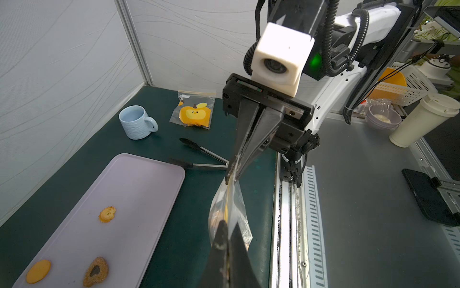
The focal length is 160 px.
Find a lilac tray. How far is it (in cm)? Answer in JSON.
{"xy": [138, 184], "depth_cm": 51.4}
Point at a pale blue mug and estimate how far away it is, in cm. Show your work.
Pixel: (139, 125)
Edge pixels: (130, 106), (145, 136)
Size in pixels = √((145 - 130)² + (136 - 106)²) = 34 px
Real size ≈ 12.5 cm
Distance from the camera = focal length × real size / size in pixels = 160 × 12.5 / 34 = 58.8 cm
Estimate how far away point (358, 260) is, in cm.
40.4
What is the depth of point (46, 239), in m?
0.417
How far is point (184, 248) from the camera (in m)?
0.411
